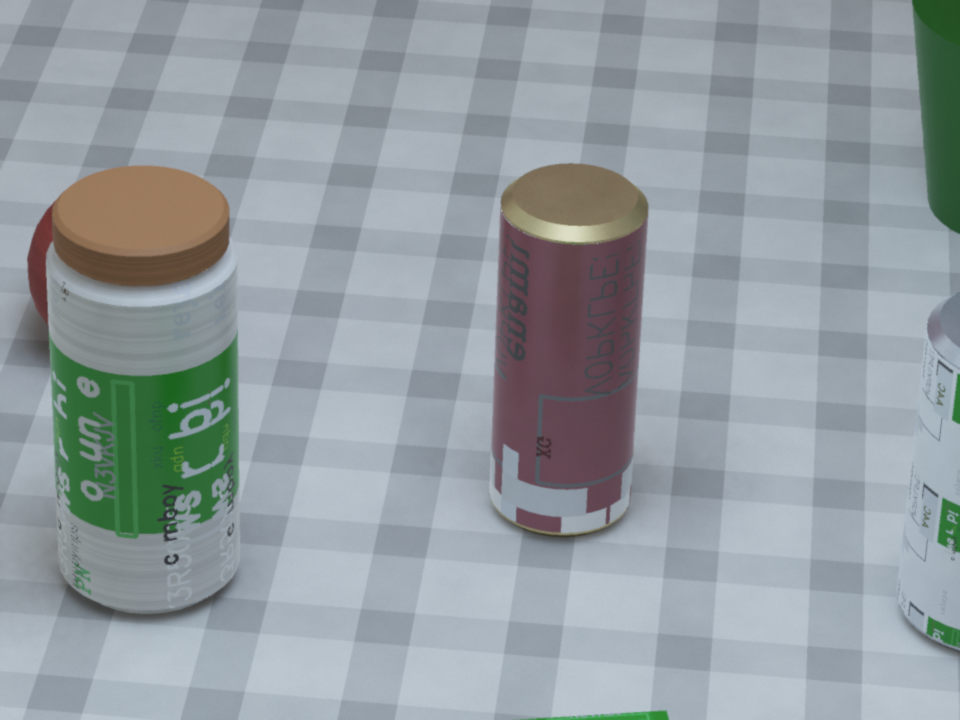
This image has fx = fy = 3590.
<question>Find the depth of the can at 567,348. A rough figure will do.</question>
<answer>4 ft</answer>
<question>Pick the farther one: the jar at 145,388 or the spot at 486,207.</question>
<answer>the spot at 486,207</answer>
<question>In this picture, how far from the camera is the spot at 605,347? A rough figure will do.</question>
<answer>4 ft</answer>
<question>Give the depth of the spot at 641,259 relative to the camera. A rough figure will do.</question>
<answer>4 ft</answer>
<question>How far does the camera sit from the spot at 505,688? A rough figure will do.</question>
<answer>4 ft</answer>
